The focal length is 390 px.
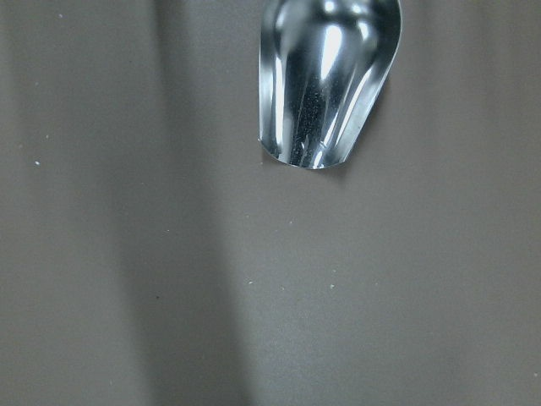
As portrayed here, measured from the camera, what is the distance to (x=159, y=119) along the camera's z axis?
0.318 meters

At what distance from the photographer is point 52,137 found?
1.047 feet

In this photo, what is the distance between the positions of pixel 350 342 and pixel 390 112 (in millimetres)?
196

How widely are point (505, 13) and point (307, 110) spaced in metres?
0.177

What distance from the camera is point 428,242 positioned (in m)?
0.326

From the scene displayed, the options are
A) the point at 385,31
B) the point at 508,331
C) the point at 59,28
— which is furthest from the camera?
the point at 508,331

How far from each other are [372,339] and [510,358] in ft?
0.397

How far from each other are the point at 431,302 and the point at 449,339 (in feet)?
0.120

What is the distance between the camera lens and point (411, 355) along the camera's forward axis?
335 mm

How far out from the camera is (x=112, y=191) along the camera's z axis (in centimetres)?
32.3

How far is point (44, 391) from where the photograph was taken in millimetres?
340

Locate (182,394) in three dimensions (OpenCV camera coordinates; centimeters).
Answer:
(-7.8, 16.8, 34.0)

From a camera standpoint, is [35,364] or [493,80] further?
[35,364]

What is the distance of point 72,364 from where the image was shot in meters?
0.337

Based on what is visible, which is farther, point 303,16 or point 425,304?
point 425,304

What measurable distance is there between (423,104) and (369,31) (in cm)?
7.5

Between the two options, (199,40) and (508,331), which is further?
(508,331)

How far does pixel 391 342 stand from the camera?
334 millimetres

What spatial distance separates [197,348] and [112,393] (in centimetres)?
8.6

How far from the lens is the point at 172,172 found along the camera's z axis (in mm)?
322

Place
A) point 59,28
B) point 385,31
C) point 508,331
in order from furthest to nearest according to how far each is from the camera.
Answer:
point 508,331 → point 59,28 → point 385,31

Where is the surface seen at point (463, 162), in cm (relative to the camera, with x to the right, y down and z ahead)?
(15.7, -3.2, 31.9)

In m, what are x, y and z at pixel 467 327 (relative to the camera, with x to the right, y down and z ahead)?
(0.166, 0.107, 0.332)
